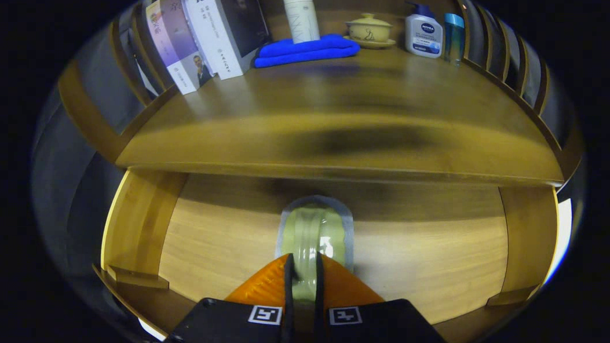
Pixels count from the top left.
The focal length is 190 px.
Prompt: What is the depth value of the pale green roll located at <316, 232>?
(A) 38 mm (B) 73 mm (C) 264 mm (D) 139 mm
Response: (D) 139 mm

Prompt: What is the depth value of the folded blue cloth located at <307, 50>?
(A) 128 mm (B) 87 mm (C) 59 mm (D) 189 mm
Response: (D) 189 mm

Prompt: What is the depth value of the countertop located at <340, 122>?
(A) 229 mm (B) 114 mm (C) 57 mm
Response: (B) 114 mm

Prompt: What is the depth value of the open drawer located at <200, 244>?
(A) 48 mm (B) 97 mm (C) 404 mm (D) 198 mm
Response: (D) 198 mm

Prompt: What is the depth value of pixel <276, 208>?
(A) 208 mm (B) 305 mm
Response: (A) 208 mm

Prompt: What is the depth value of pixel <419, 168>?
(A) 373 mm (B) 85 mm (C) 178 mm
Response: (B) 85 mm

